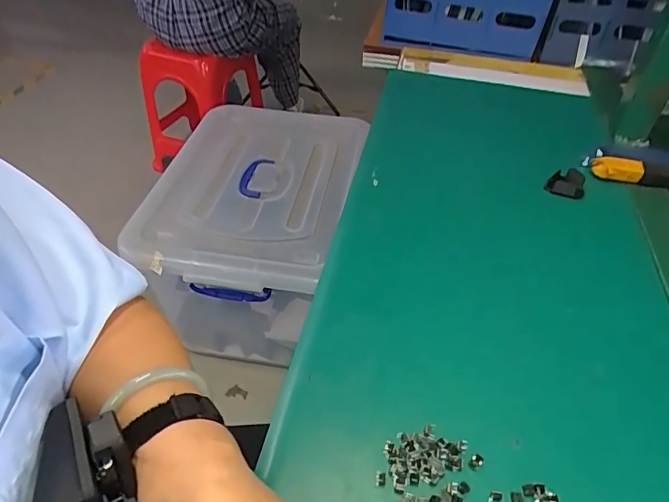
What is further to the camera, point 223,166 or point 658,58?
point 223,166

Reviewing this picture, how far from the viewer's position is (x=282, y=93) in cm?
193.0

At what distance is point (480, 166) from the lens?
74.8 cm

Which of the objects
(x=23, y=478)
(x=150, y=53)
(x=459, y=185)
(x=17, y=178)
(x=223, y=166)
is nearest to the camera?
(x=23, y=478)

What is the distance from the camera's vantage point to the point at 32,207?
0.938 ft

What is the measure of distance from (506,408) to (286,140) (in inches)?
34.06

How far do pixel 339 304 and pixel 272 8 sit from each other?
3.367ft

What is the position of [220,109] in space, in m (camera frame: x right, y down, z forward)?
(-0.349, -0.433, 1.398)

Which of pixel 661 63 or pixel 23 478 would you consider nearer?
pixel 23 478

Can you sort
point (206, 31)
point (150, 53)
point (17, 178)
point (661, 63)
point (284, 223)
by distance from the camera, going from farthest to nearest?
point (150, 53) > point (206, 31) > point (284, 223) > point (661, 63) > point (17, 178)

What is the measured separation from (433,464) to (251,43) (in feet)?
4.839

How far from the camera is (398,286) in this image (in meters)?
0.905

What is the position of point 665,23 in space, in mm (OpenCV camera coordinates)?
(369, -254, 509)

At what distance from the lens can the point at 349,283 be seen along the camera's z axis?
100.1 centimetres

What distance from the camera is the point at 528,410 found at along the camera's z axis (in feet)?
2.510

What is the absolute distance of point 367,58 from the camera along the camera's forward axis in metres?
0.829

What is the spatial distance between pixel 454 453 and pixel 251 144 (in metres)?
1.052

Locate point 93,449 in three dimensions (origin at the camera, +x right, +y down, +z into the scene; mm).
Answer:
(-119, 98, 225)

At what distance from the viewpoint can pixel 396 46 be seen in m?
0.807

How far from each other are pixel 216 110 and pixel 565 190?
1.151 metres

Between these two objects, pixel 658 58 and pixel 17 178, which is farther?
pixel 658 58

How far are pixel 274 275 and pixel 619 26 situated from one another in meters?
0.722

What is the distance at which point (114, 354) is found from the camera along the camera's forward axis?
0.284 m
